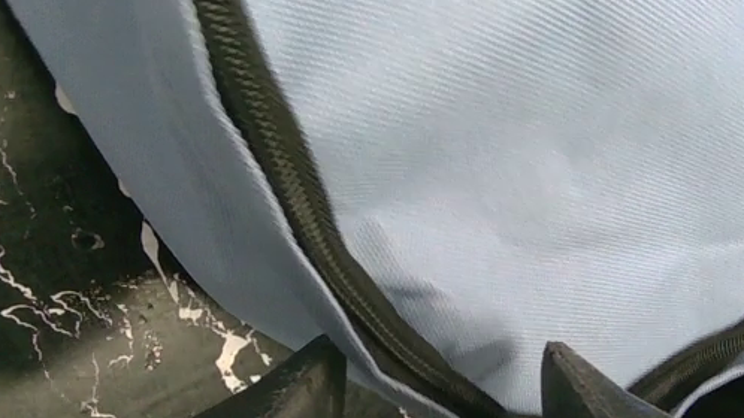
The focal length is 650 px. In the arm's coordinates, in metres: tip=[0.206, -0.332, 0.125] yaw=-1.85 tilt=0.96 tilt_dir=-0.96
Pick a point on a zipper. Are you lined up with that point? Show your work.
Zipper: at (411, 362)
Spot straight below the gripper: (439, 351)
Gap right in the image ≈ -0.014 m
Gap up in the image ≈ 0.003 m
Image right, in the arm's axes = (cos(yaw), sin(yaw)) = (cos(-1.85), sin(-1.85)) = (-0.276, -0.961)
Image up, in the arm's axes = (-sin(yaw), cos(yaw)) = (0.961, -0.276)
Move = gap right · image right + gap up · image up = -0.014 · (-0.276, -0.961) + 0.003 · (0.961, -0.276) = (0.007, 0.013) m
Target = tip + move = (0.206, -0.332) + (0.007, 0.013) = (0.213, -0.319) m
Distance to move = √(0.007² + 0.013²) = 0.015 m
Lined up (within 0.02 m)? 0.015 < 0.02, so yes
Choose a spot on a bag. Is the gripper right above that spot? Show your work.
Bag: at (481, 133)
Spot straight below the gripper: (439, 351)
Gap right in the image ≈ 0.003 m
Gap up in the image ≈ 0.049 m
Image right, in the arm's axes = (cos(yaw), sin(yaw)) = (cos(-1.85), sin(-1.85)) = (-0.276, -0.961)
Image up, in the arm's axes = (-sin(yaw), cos(yaw)) = (0.961, -0.276)
Move = gap right · image right + gap up · image up = 0.003 · (-0.276, -0.961) + 0.049 · (0.961, -0.276) = (0.046, -0.016) m
Target = tip + move = (0.206, -0.332) + (0.046, -0.016) = (0.252, -0.348) m
Distance to move = √(0.046² + (-0.016)²) = 0.049 m
Lined up (within 0.02 m)? 0.049 ≥ 0.02, so no
